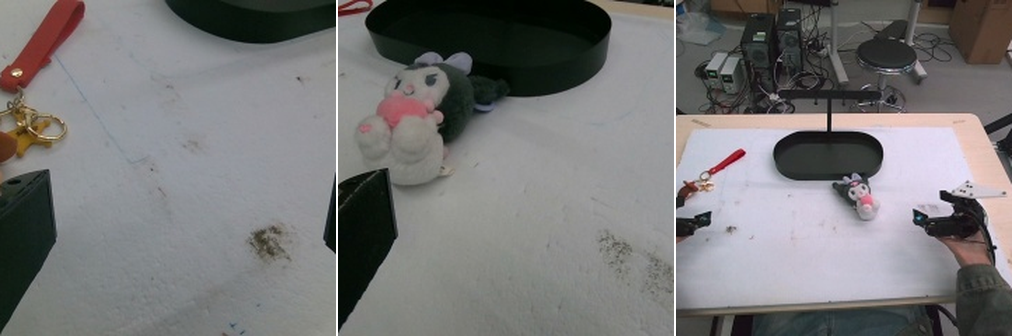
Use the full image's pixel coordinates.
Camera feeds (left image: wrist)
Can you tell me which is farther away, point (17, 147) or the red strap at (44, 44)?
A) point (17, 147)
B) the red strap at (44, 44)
B
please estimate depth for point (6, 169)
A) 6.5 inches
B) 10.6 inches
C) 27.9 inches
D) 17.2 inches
A
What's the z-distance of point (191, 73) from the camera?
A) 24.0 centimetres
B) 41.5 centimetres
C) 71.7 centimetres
A
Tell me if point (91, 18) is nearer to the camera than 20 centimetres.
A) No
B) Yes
A
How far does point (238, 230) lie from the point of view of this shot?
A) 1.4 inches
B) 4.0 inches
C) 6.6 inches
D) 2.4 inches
C
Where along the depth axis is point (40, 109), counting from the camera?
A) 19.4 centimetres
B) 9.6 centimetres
A
